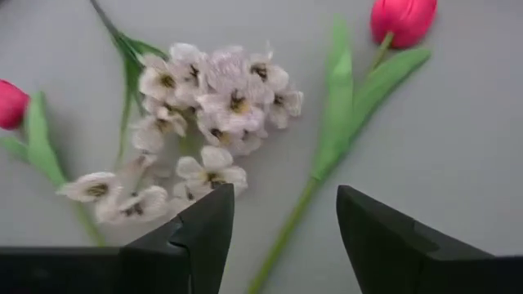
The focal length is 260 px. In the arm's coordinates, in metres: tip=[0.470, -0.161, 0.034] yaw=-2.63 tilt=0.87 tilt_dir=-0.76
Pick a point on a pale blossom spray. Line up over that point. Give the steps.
Pale blossom spray: pixel (212, 106)
Spot straight below the gripper: (303, 209)
Error right in the picture ~ -0.035 m
Error up in the picture ~ 0.045 m
Picture right, in the arm's axes = (cos(yaw), sin(yaw)) = (cos(-2.63), sin(-2.63)) = (-0.872, -0.490)
Picture up, in the arm's axes = (-sin(yaw), cos(yaw)) = (0.490, -0.872)
Move = error right * picture right + error up * picture up = -0.035 * (-0.872, -0.490) + 0.045 * (0.490, -0.872) = (0.053, -0.022) m
New position = tip + move = (0.470, -0.161) + (0.053, -0.022) = (0.523, -0.183) m
Distance to move = sqrt(0.053**2 + (-0.022)**2) = 0.057 m
Lined up before moving (within 0.02 m)? 0.057 >= 0.02, so no
